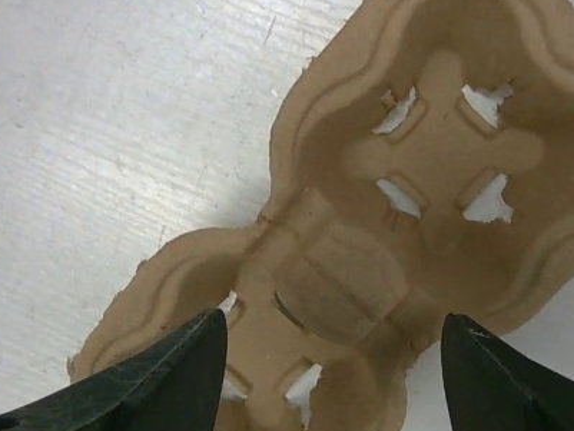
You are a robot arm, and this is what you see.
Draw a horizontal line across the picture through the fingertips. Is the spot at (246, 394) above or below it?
The spot at (246, 394) appears below the fingertips in the picture.
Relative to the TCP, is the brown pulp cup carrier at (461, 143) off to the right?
Yes
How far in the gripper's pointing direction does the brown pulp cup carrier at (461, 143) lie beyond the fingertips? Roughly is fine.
Close to 9 cm.
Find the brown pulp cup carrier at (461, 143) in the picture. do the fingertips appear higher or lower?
In the picture, the fingertips appear lower than the brown pulp cup carrier at (461, 143).
